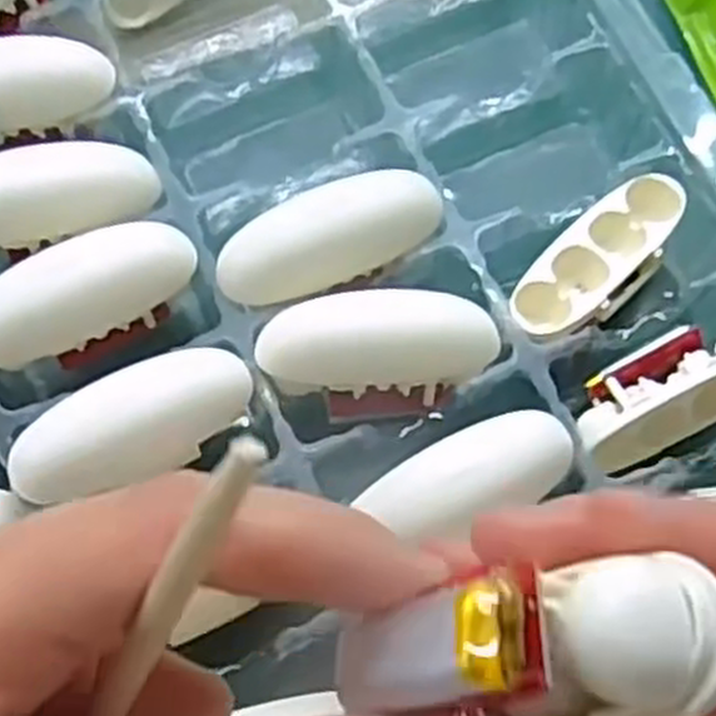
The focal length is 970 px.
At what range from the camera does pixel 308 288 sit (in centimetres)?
28.5

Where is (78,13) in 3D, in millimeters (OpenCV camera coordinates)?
(-89, -109, 330)

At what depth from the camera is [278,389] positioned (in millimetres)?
277

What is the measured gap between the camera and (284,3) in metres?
0.36

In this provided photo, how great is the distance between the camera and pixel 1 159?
29.4 cm

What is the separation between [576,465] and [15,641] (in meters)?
0.17

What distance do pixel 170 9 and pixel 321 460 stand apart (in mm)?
185

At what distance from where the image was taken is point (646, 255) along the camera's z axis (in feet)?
0.94

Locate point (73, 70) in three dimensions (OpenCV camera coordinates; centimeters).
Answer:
(-8.7, -8.7, 31.5)

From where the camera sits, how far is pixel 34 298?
0.28 meters

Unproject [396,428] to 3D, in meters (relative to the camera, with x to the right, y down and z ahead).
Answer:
(0.011, 0.021, 0.277)

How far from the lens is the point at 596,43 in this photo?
1.023 feet

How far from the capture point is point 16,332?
27.7cm

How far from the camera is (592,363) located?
282 mm

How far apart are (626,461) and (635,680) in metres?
0.17
